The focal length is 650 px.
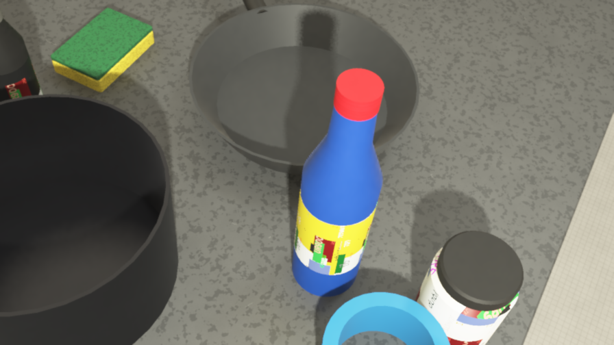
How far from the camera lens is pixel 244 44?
0.737 metres

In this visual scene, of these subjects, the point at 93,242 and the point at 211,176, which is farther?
the point at 211,176

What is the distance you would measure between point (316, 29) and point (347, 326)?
0.376 m

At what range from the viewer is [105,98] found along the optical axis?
2.276 ft

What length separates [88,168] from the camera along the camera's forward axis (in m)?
0.608

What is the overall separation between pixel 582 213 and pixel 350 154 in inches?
50.88

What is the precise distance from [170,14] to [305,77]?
19.2 cm

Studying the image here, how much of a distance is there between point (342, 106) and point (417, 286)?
24.1 centimetres

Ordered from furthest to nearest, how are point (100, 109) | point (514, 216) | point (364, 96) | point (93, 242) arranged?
point (514, 216), point (93, 242), point (100, 109), point (364, 96)

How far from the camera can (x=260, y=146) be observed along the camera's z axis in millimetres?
663

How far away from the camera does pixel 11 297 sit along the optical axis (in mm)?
543

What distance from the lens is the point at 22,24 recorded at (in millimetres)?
754

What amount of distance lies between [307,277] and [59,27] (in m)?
0.440

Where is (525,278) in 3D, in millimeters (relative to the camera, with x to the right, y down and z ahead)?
(201, 98, 596)

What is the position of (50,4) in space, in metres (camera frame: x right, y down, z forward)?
(-0.310, -0.203, 0.780)

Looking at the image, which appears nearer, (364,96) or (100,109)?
(364,96)

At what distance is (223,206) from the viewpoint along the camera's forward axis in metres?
0.620

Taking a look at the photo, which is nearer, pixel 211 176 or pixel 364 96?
pixel 364 96

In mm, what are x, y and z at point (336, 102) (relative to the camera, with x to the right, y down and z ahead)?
(19, -45, 411)

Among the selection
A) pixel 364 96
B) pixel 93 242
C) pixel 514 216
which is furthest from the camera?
pixel 514 216

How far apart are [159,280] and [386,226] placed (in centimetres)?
22.4

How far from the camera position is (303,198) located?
485 millimetres

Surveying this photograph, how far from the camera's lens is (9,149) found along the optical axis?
563mm
